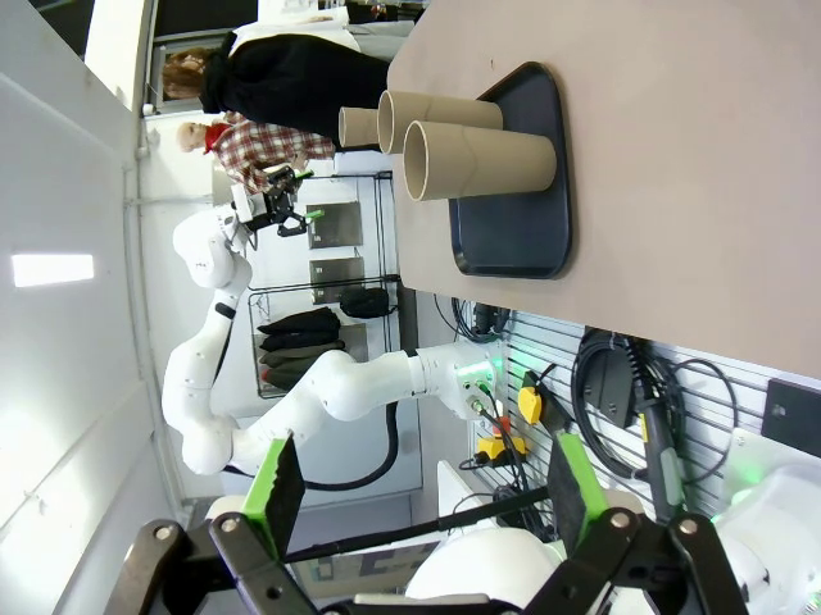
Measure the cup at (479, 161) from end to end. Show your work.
Actual size ≈ 17.2 cm
Endpoints: (404, 161), (556, 161)
Size in the image = 556 − 404 = 152 px
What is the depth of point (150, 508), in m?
3.376
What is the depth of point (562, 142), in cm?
46.3
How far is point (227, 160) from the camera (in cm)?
219.9
